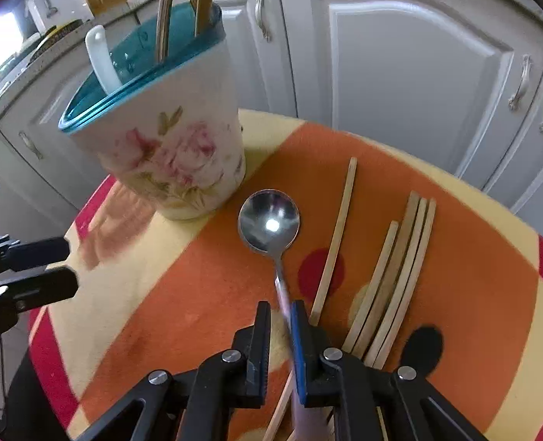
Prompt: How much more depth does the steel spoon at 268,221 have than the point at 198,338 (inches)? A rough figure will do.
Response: 1 inch

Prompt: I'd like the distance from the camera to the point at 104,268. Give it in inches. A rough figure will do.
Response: 7 inches

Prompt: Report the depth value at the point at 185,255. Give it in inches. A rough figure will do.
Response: 6 inches

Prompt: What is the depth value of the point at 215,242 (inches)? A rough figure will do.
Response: 6 inches

